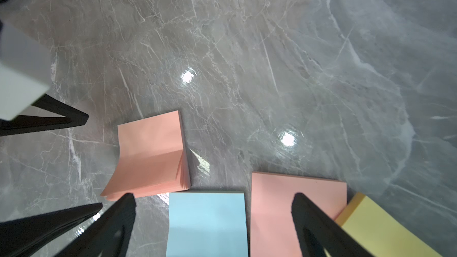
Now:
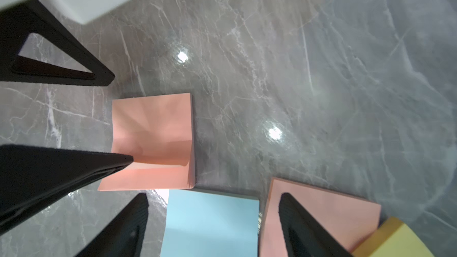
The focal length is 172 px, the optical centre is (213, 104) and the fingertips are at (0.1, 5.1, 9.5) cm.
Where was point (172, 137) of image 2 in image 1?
[167, 149]
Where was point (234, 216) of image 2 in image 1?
[224, 210]
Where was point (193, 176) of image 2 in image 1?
[187, 179]
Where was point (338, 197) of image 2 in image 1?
[310, 181]
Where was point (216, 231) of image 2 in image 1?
[211, 225]
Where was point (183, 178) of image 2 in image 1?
[177, 181]
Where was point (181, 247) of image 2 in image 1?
[184, 243]
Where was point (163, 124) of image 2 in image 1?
[158, 139]
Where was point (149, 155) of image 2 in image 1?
[148, 166]
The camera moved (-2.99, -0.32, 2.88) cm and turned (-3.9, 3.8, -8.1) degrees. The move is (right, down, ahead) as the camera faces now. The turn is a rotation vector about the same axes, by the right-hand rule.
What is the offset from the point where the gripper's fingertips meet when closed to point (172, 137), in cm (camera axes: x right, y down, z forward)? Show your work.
Same point in image 1: (167, 149)
Lens distortion: small
Without the rotation = (167, 149) rotated by (3.9, -3.8, 8.1) degrees = (150, 130)
Shift in x = 150 − 172 = -22 px
Pixels from centre = 150 − 213 = -63 px
Depth = (focal length × move right − pixels from centre × move ahead) / shift = (172 × (-2.99) − (-63) × 2.88) / (-22) = (-514.28 − (-181.44)) / (-22) = -332.84 / (-22) = 15.1 cm
Right of the camera ≈ -3.6 cm
Down from the camera ≈ 2.7 cm
From the fingertips = (right, down, depth) − fingertips = (-3.6, 2.7, 15.1) − (0.1, 5.1, 9.5) = (-3.7, -2.4, 5.6) cm
Between the fingers? no
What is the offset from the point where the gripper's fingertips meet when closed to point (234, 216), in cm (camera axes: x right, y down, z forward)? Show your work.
Same point in image 1: (224, 210)
Lens distortion: small
Without the rotation = (224, 210) rotated by (3.9, -3.8, 8.1) degrees = (199, 194)
Shift in x = 199 − 234 = -35 px
Pixels from centre = 199 − 213 = -14 px
Depth = (focal length × move right − pixels from centre × move ahead) / shift = (172 × (-2.99) − (-14) × 2.88) / (-35) = (-514.28 − (-40.32)) / (-35) = -473.96 / (-35) = 13.5 cm
Right of the camera ≈ 1.6 cm
Down from the camera ≈ 8.3 cm
From the fingertips = (right, down, depth) − fingertips = (1.6, 8.3, 13.5) − (0.1, 5.1, 9.5) = (1.5, 3.2, 4.0) cm
Between the fingers? no
